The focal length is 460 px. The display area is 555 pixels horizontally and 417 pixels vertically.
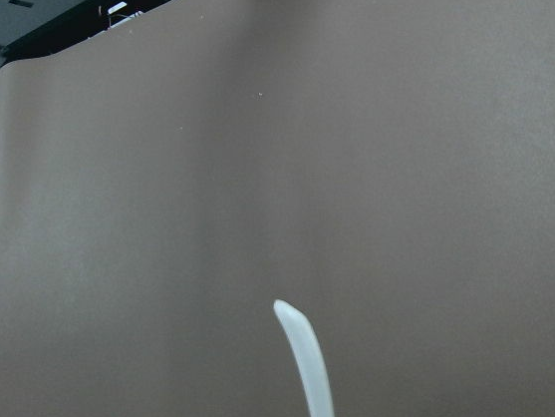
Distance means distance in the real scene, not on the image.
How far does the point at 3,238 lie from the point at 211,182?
0.677 feet

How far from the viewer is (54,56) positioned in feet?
1.610

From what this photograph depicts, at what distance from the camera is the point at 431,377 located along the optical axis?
23.5 centimetres

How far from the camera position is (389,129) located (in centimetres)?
30.3

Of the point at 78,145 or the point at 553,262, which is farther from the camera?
the point at 78,145

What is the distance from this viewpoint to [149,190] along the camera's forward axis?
0.363 metres

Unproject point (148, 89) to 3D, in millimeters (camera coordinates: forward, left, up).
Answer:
(412, 114, 106)

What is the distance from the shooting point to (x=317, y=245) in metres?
0.289

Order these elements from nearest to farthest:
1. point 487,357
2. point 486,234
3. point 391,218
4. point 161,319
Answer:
point 487,357 < point 486,234 < point 391,218 < point 161,319

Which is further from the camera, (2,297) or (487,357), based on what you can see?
(2,297)

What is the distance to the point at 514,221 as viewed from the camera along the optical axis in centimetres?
24.9

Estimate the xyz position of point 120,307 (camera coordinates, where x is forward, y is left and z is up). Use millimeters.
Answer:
(329, 112, -70)

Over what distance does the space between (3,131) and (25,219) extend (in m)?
0.125

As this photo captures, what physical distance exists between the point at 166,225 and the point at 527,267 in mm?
237

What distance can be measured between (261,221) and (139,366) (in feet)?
0.406

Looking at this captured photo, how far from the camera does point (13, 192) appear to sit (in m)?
0.428

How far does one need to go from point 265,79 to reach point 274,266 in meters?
0.155

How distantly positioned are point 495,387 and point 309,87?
0.230 meters

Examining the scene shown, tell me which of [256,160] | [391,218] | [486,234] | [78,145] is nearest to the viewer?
[486,234]

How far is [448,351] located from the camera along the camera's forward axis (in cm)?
23.6

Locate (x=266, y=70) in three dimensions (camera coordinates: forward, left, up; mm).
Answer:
(367, 9, 110)

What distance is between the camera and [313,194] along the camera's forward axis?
305mm
